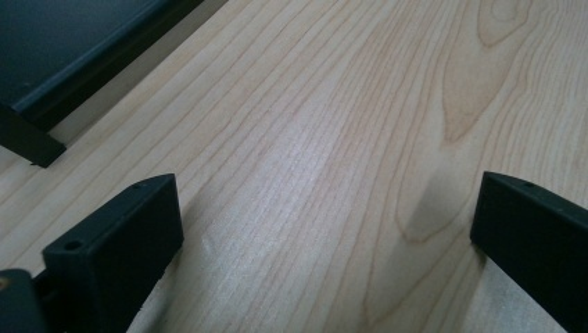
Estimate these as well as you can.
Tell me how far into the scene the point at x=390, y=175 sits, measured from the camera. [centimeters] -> approx. 8.8 centimeters
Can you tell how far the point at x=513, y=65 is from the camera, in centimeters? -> approx. 10.6 centimeters
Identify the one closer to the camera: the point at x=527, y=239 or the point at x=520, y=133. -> the point at x=527, y=239
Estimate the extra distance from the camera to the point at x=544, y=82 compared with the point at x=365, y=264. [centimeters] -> approx. 2.6 centimeters
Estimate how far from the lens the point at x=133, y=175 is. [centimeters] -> approx. 8.6 centimeters
